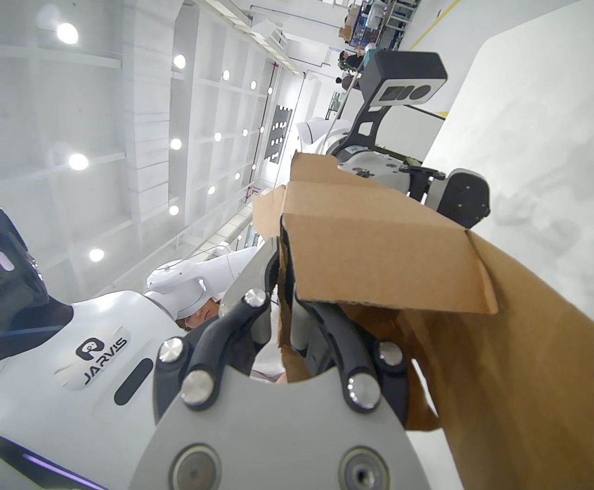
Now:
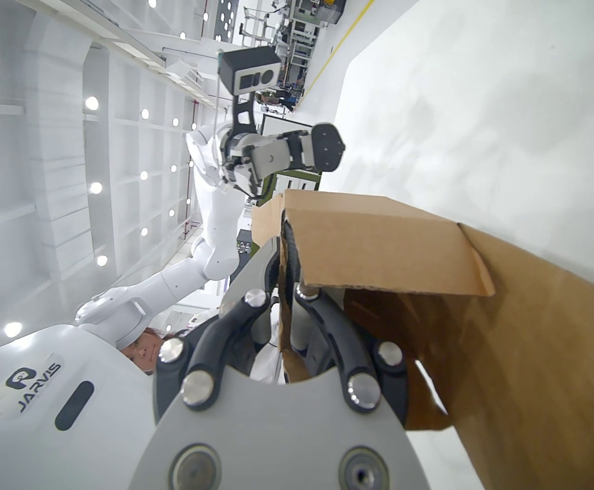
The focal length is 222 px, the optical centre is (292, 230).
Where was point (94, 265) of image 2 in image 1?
[167, 213]
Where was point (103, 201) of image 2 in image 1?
[181, 157]
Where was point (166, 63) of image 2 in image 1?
[252, 22]
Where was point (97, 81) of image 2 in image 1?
[186, 39]
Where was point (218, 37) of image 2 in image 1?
out of view
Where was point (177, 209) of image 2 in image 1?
[243, 173]
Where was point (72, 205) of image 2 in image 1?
[155, 157]
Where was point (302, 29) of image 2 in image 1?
out of view
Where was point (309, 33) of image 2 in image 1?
out of view
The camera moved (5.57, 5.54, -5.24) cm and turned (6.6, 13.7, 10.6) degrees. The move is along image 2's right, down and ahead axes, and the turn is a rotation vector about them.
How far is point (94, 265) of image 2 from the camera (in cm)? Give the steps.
Same point in image 1: (167, 213)
Lens distortion: too large to triangulate
Depth by eye ≈ 416.1 cm
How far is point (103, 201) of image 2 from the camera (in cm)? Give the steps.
Same point in image 1: (181, 157)
Lens distortion: too large to triangulate
Depth by eye ≈ 418.4 cm
